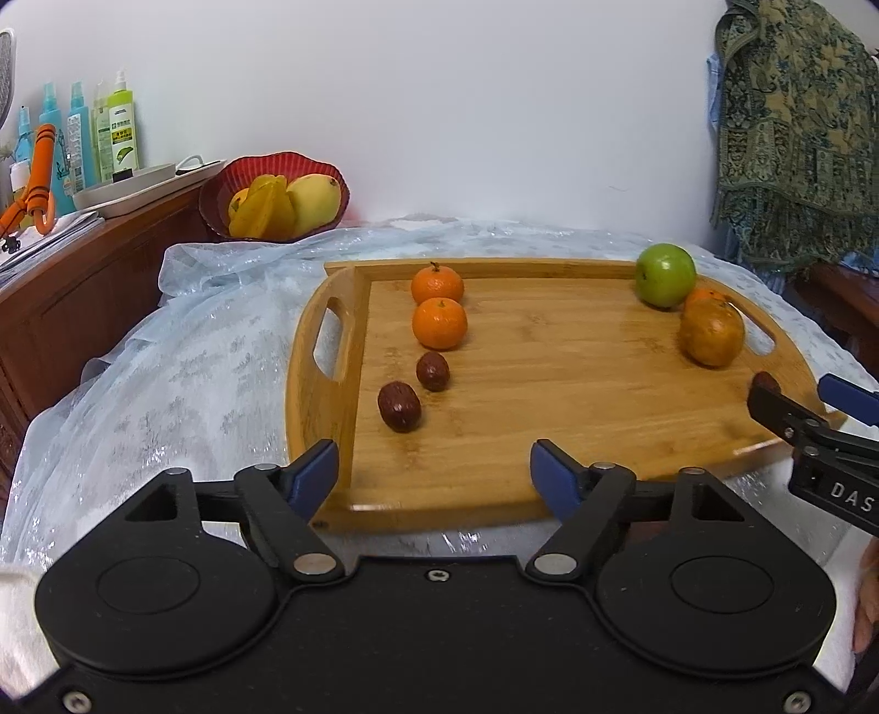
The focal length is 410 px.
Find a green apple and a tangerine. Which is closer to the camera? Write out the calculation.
Green apple: pixel (663, 268), depth ≈ 31.1 cm
Tangerine: pixel (438, 321), depth ≈ 26.5 cm
Depths: 26.5 < 31.1
Closer to the camera: tangerine
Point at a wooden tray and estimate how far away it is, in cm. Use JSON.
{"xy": [563, 358], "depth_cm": 27.2}
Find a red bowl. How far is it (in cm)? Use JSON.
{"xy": [288, 165], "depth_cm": 57.8}
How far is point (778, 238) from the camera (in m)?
0.563
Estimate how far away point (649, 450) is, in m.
0.200
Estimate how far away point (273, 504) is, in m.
0.079
